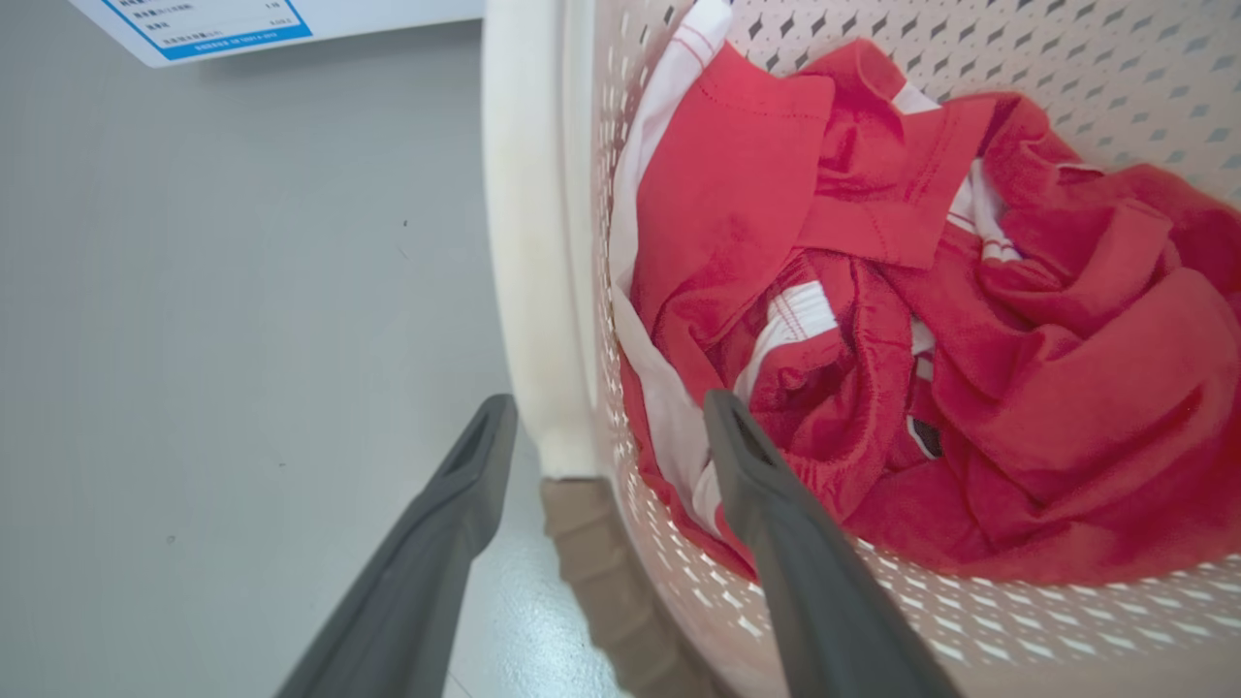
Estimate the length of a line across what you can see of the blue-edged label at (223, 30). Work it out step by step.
Real span: about 7.1 cm
Edge pixels: (135, 30), (309, 30)
Apparent span = 309 - 135 = 174 px
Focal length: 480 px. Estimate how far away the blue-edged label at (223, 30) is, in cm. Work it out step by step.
Distance = focal length * real span / apparent span = 480 * 7.1 / 174 = 19.6 cm
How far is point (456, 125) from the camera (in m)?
0.212
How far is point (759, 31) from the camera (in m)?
0.167
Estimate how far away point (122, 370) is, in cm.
18.1
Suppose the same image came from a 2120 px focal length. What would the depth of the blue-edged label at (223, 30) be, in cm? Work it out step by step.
Distance = focal length * real span / apparent span = 2120 * 7.1 / 174 = 86.5 cm
